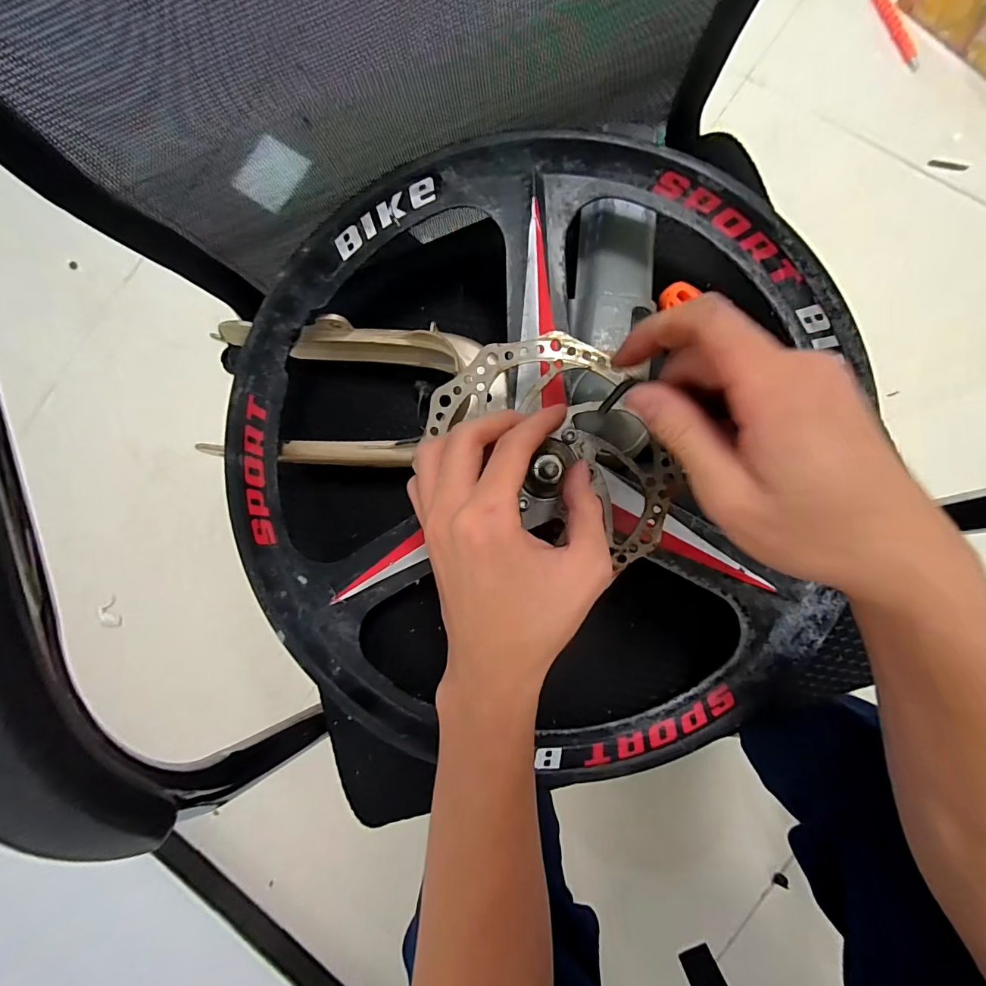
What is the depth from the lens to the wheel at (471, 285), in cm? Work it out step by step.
Edge pixels: (556, 133), (556, 787)
Real span across the line of sight ≈ 42.5 cm
Span in the image = 787 - 133 = 654 px
Focal length ≈ 450 px
Distance from the camera = focal length · real span / span in the image = 450 · 42.5 / 654 = 29.2 cm
